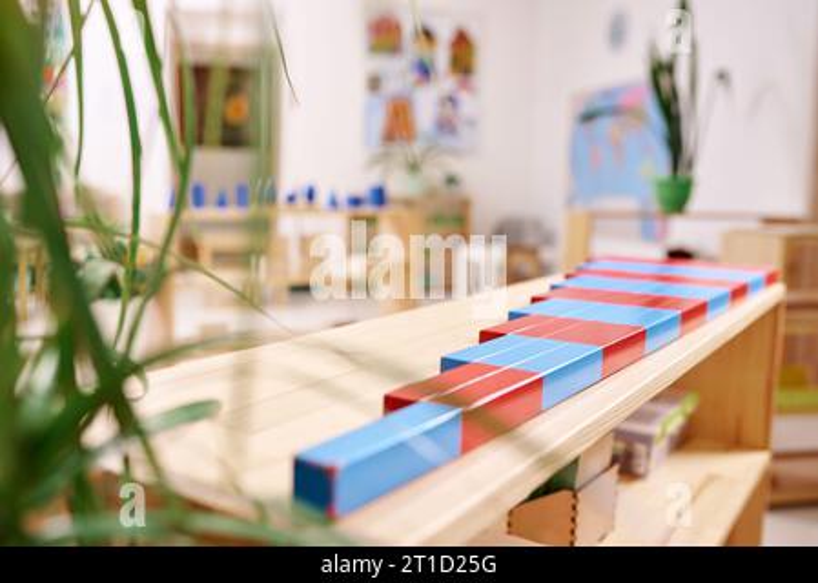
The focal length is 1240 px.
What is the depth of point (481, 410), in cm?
89.4
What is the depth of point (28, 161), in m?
0.703
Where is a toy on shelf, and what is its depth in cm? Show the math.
Pixel: (520, 372)
Opposite edges: (297, 492), (771, 270)
Size in pixels = √((771 - 297)² + (492 - 270)²) = 523 px
Real size ≈ 41.3 cm
Distance from the camera = focal length · real size / size in pixels = 1240 · 41.3 / 523 = 97.9 cm
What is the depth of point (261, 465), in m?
0.866
